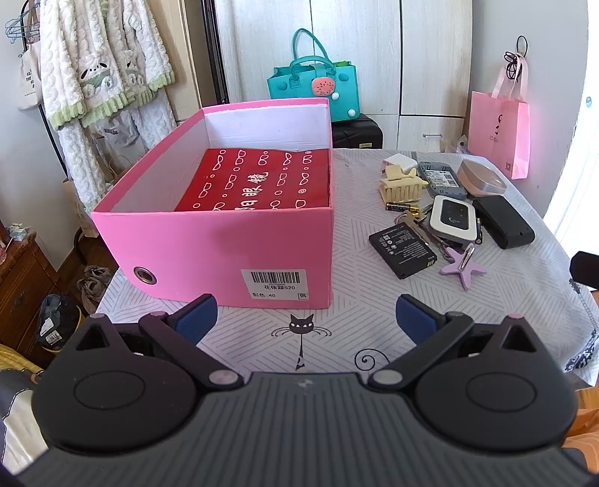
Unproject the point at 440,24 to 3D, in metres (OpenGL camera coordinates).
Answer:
(0.567, 0.860, -0.815)

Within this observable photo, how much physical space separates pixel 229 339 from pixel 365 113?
1.11 metres

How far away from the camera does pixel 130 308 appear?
0.25m

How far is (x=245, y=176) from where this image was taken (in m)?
0.39

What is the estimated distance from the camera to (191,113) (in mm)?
1157

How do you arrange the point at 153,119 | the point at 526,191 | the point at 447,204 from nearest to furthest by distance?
the point at 447,204
the point at 526,191
the point at 153,119

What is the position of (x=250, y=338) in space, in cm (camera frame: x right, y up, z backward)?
(-4.6, -9.2, -22.4)

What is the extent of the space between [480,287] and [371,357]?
14.1cm

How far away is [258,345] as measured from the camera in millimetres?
219

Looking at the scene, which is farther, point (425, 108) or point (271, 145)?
point (425, 108)

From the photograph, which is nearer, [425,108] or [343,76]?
[343,76]

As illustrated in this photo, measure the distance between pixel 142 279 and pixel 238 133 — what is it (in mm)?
287

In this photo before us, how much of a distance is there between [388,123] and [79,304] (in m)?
1.54

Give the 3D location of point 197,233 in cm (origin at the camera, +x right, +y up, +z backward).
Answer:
(-7.6, -0.1, -19.1)

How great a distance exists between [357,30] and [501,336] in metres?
1.14

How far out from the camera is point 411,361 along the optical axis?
0.06 m

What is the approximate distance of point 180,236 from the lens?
0.19 meters

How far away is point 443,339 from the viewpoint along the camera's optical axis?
72 millimetres

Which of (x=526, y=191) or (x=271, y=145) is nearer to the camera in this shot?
(x=271, y=145)

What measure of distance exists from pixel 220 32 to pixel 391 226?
100.8 centimetres

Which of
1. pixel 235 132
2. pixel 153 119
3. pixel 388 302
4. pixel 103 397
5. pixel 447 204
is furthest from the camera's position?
pixel 153 119

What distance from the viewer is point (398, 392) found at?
0.05 meters

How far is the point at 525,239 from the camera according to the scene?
272mm
